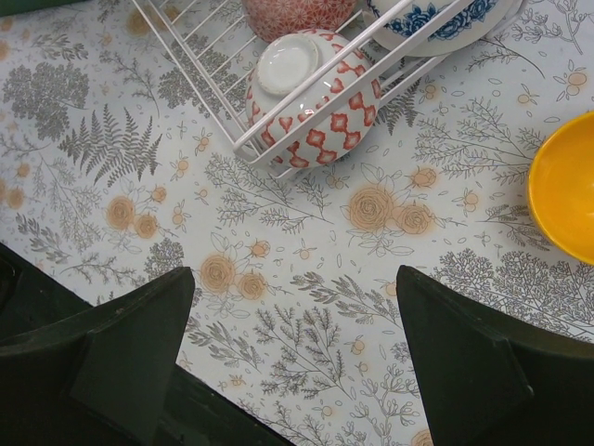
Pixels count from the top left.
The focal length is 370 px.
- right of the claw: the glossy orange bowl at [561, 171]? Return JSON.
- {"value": true}
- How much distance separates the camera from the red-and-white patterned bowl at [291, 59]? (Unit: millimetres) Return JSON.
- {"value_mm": 265}
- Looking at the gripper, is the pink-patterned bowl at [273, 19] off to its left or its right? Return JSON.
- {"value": "left"}
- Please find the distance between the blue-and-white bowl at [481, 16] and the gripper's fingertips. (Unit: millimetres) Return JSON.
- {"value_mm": 241}
